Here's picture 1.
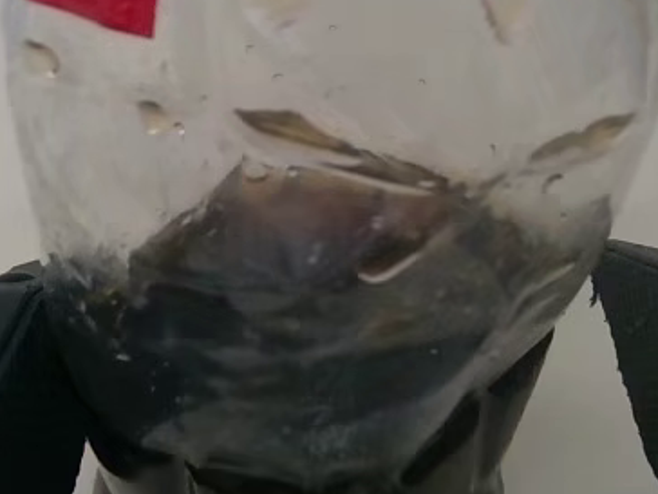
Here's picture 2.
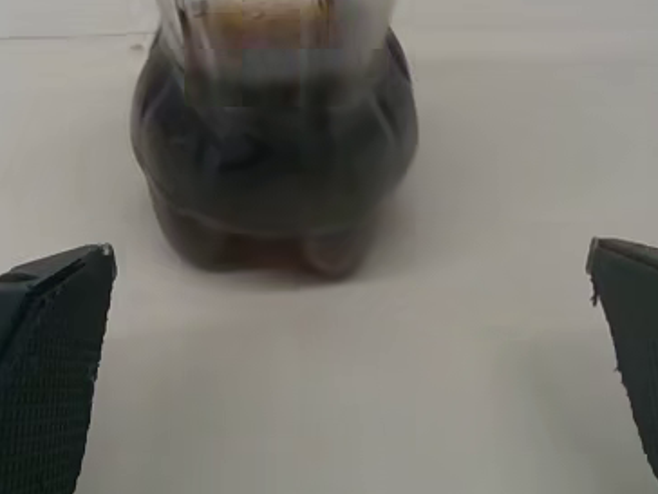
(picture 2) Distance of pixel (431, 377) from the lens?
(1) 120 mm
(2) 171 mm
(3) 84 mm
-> 1
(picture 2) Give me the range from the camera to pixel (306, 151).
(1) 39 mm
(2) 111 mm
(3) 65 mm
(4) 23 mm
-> 2
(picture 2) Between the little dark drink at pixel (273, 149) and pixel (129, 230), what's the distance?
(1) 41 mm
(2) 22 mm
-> 1
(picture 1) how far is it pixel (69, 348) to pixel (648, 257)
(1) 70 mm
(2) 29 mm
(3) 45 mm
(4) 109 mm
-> 1
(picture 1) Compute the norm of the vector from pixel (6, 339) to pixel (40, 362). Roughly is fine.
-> 6 mm
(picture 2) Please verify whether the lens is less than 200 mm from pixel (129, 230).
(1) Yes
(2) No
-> 1
